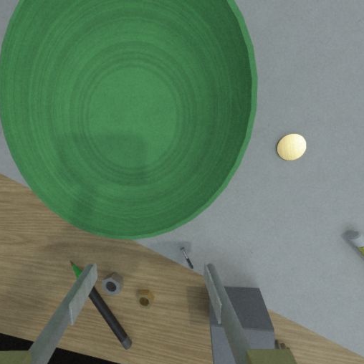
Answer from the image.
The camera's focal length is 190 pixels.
The lateral correction needed for the coin located at (x=291, y=147) is to the right.
Measured sideways from the fingers, the position of the pen located at (x=106, y=314) is 5.5 cm to the left.
The gap between the jaw tips and the bolt is about 5.2 cm.
Along the gripper's pointing direction, the bowl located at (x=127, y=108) lies ahead of the fingertips by 5.0 cm.
With respect to the fingers, the bowl is located on the left.
The arm brings its fingertips to the nut located at (x=143, y=301) by translating the gripper 1.2 cm to the left, 7.2 cm down and 5.0 cm forward.
Relative to where the jaws point in the wrist view, the bowl is 12.2 cm up.
